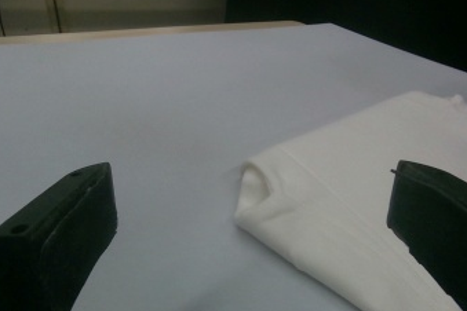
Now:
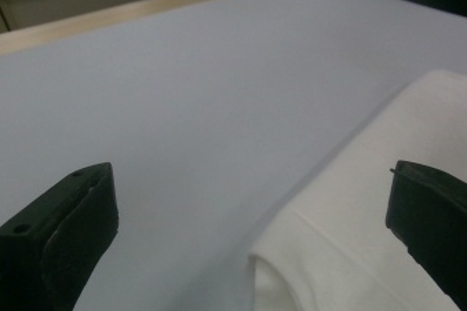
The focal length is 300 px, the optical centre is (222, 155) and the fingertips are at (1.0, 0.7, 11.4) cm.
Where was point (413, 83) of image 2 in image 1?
[392, 96]
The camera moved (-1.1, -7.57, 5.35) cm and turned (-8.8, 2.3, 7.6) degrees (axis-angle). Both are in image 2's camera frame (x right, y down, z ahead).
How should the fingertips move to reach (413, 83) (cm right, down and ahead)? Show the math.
Match in image 1: (392, 96)
Lens distortion: small
Corrected for the turn = (392, 96) rotated by (8.8, -2.3, -7.6) degrees = (372, 26)
Disparity in y = 26 - 83 = -57 px
Pixels from centre = 26 - 155 = -129 px
Depth = (focal length · move down - pixels from centre · move ahead) / disparity = (300 · (-7.57) - (-129) · 5.35) / (-57) = (-2271 - (-690.15)) / (-57) = -1580.85 / (-57) = 27.7 cm
Right of the camera ≈ 17.9 cm
Down from the camera ≈ -6.8 cm
Offset = (right, down, depth) - fingertips = (17.9, -6.8, 27.7) - (1.0, 0.7, 11.4) = (16.9, -7.5, 16.3) cm
Would closing now pinch that exact spot? no
